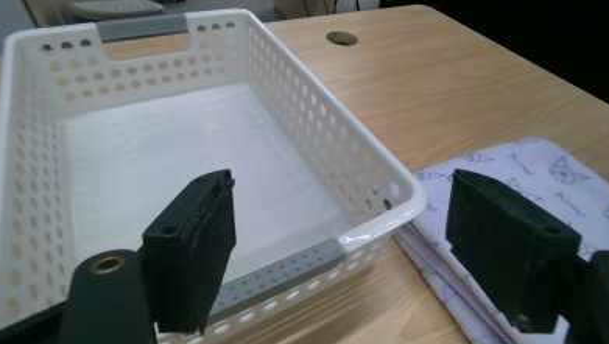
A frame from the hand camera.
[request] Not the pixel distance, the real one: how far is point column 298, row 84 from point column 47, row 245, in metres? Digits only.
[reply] 0.210
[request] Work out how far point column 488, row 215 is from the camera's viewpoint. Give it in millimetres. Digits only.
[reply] 81
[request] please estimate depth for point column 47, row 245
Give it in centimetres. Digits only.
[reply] 19.7
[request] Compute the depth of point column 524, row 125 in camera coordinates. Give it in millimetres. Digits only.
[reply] 395
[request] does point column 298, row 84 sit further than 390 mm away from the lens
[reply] No.
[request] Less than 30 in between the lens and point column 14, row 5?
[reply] No.
